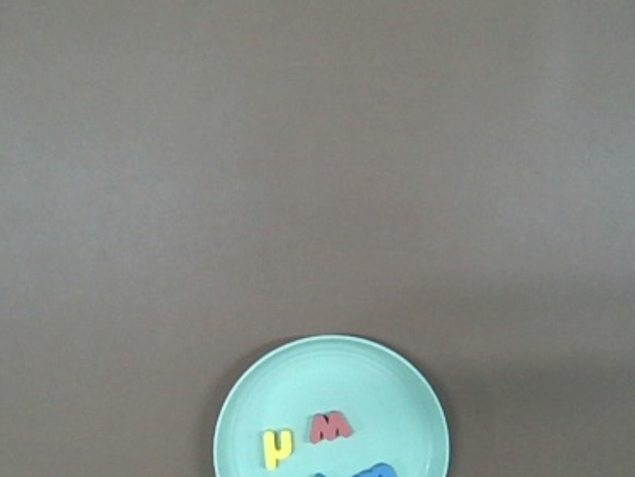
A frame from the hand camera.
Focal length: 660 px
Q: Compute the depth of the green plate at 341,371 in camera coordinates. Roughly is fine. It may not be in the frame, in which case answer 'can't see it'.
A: 22 inches
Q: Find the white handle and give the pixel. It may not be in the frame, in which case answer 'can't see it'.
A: can't see it
